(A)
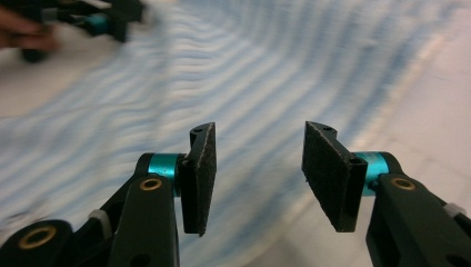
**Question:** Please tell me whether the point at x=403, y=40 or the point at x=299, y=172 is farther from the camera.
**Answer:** point at x=403, y=40

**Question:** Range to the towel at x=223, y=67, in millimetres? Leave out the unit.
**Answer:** 200

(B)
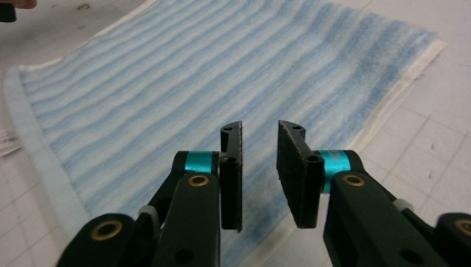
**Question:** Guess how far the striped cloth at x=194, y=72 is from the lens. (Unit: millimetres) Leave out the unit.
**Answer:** 197

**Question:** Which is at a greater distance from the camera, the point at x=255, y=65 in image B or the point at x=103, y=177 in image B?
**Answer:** point at x=255, y=65 in image B

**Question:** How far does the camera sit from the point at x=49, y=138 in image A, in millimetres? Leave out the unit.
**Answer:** 191

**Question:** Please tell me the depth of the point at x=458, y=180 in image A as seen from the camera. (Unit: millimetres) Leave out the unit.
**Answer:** 118

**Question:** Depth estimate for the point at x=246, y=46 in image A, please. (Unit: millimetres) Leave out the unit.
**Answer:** 211

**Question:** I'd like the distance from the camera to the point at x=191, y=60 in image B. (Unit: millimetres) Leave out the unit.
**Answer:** 207

